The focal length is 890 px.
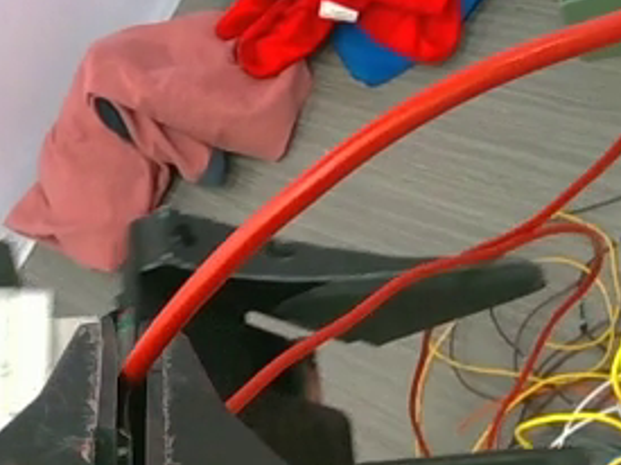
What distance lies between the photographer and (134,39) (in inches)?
28.61

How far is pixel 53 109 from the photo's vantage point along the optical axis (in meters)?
0.853

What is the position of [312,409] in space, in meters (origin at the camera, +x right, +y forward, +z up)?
(0.000, 0.308, -0.061)

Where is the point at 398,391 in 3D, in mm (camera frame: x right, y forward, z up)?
(55, 593, -104)

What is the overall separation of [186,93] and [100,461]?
61.4 centimetres

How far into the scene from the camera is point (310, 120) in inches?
28.24

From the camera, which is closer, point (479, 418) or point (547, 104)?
point (479, 418)

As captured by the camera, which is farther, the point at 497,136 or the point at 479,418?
the point at 497,136

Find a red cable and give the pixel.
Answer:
(493, 66)

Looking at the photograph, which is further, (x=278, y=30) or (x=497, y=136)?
(x=278, y=30)

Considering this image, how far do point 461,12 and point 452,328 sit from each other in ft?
0.760

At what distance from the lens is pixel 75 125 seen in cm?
75.9

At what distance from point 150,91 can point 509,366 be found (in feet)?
1.068

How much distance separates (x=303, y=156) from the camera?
2.314 feet

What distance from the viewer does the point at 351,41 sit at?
2.311ft

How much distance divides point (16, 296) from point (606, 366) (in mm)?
413

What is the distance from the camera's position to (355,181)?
67.5 centimetres

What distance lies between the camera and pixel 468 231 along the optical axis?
619 millimetres
